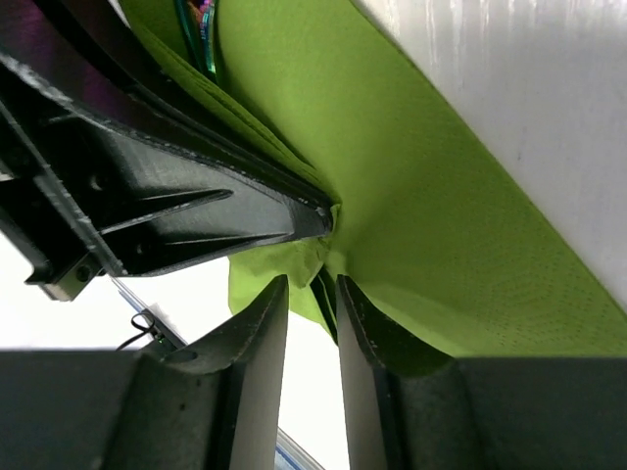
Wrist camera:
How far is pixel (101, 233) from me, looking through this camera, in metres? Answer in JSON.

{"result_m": 0.132}

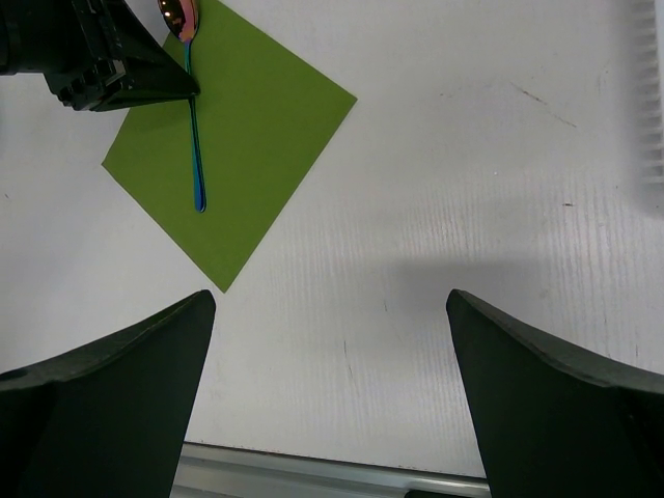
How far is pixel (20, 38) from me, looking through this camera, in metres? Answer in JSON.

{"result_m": 0.244}

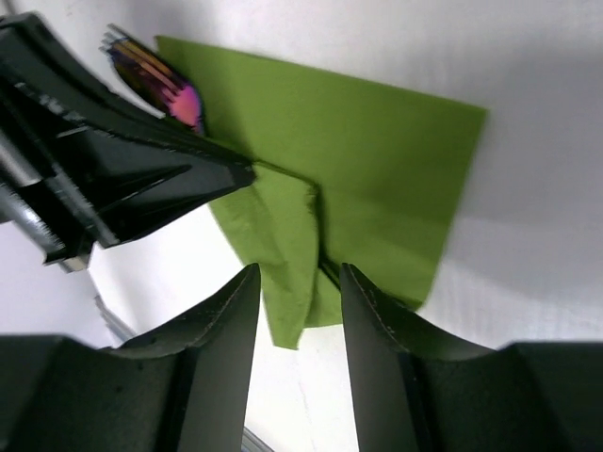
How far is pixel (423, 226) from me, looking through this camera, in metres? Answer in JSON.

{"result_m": 0.155}

